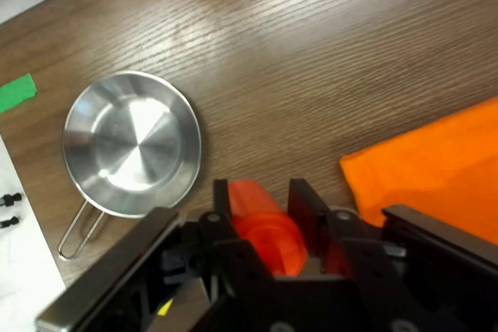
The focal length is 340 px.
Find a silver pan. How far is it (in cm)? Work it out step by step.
Pixel: (133, 145)
Edges: (65, 164), (199, 170)
Apparent size = sqrt((199 - 65)^2 + (170 - 164)^2) = 134 px
Physical size ≈ 13.4 cm
Distance from the camera = focal length * physical size / apparent size = 340 * 13.4 / 134 = 34.0 cm
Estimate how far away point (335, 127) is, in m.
0.312
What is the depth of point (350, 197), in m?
0.319
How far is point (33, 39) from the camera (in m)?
0.345
